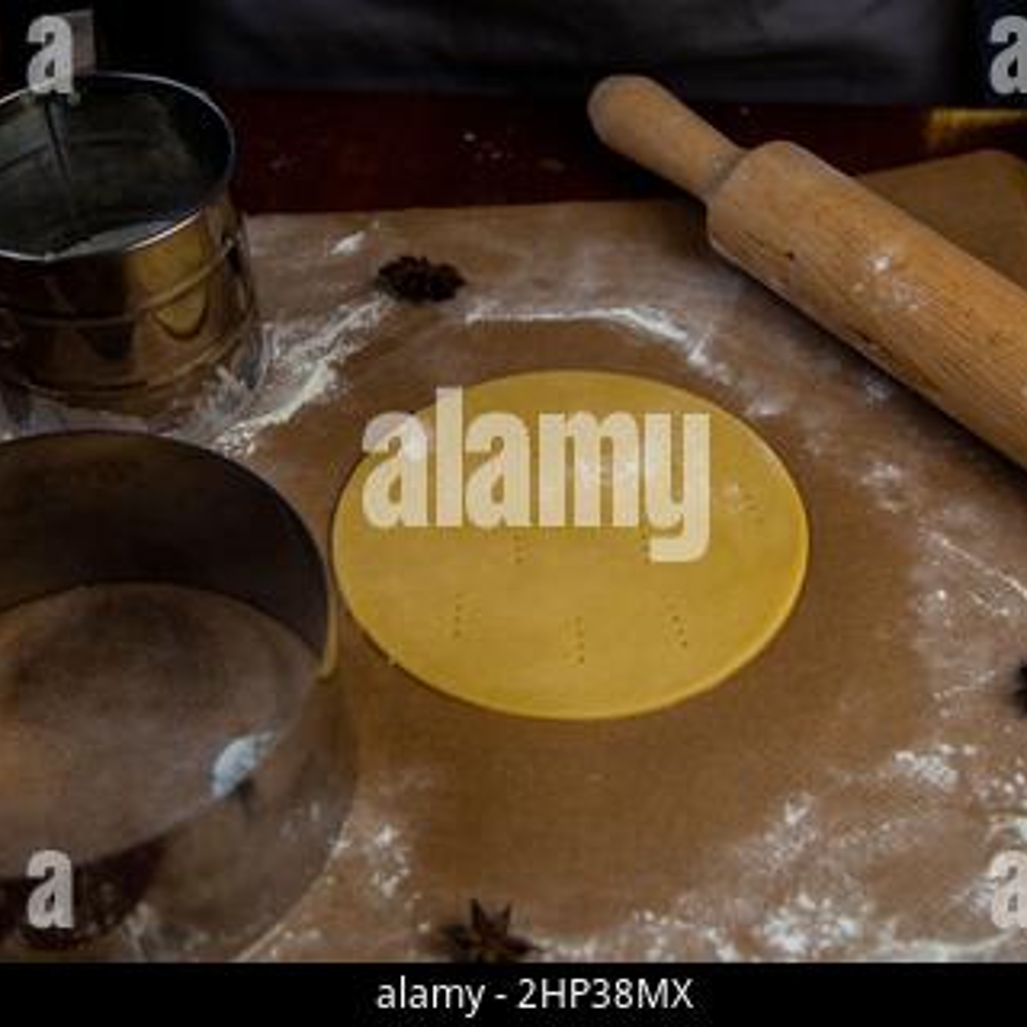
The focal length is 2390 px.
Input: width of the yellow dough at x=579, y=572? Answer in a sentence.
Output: The width across the yellow dough at x=579, y=572 works out to 6.4 in.
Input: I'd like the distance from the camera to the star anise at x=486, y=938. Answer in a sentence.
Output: The photo places the star anise at x=486, y=938 at a depth of 29.7 in.
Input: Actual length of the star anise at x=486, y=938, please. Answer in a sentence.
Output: From one end to the other, the star anise at x=486, y=938 is roughly 1.2 in.
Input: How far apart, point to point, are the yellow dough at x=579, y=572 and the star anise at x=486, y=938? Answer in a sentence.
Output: A string stretched from the yellow dough at x=579, y=572 to the star anise at x=486, y=938 would measure 6.0 in.
